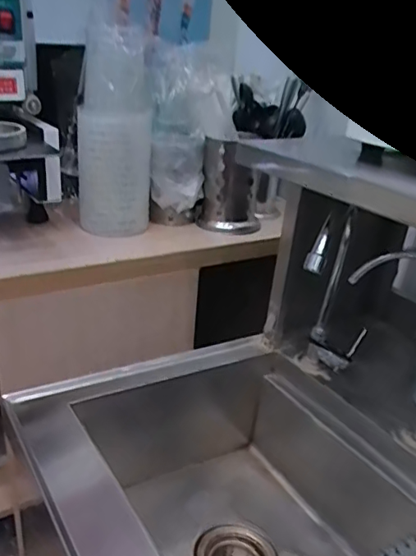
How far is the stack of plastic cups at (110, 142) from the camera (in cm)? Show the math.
Edge pixels: (114, 24), (114, 236)
Actual size ≈ 34.9 cm
Apparent size = 236 - 24 = 212 px
Focal length ≈ 530 px
Distance = focal length × actual size / apparent size = 530 × 34.9 / 212 = 87.2 cm
